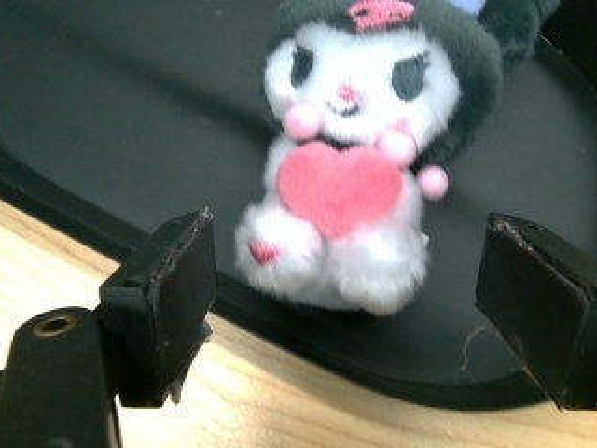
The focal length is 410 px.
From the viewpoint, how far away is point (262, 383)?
0.14 meters

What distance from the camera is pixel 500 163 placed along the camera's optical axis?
0.15m

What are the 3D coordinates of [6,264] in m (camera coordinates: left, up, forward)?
(0.111, -0.015, 0.158)

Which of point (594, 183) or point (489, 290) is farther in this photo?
point (594, 183)

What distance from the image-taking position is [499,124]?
155 millimetres

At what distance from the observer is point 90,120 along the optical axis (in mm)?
164

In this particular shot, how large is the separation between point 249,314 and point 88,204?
7.6 centimetres

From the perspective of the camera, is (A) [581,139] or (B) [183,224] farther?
(A) [581,139]

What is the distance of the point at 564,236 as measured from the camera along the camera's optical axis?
145 millimetres

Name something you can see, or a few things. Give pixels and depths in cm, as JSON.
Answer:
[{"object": "plush toy", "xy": [353, 159], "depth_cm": 10.9}, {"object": "tray", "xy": [60, 122], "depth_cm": 16.5}]

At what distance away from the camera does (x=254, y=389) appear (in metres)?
0.14

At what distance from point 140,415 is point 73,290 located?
0.05m

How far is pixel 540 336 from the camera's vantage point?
0.07 metres

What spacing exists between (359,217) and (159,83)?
0.11 meters

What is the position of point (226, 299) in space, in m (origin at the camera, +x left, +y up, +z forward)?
(0.026, -0.027, 0.149)

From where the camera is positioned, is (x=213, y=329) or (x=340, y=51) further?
(x=213, y=329)

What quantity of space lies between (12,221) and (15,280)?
0.077 ft

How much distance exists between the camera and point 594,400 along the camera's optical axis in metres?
0.07
